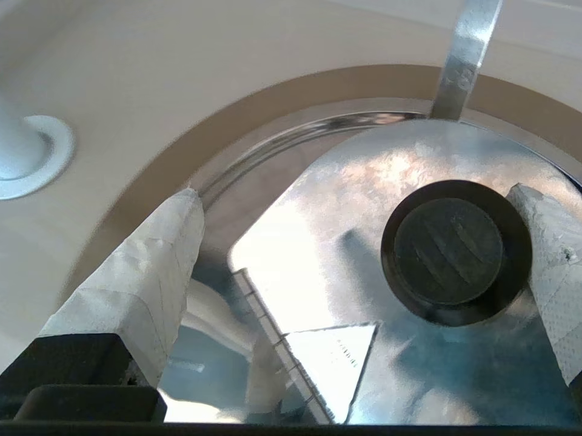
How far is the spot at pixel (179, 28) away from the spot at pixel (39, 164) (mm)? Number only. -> 127
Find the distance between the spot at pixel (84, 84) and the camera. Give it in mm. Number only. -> 255
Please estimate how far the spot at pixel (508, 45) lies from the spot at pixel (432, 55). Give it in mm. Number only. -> 49
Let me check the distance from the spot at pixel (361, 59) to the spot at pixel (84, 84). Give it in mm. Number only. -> 173
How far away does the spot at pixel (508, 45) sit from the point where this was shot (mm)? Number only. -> 239
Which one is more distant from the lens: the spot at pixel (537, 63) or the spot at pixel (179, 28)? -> spot at pixel (179, 28)
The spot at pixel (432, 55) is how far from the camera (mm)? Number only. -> 240
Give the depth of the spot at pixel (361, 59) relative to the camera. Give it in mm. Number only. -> 245
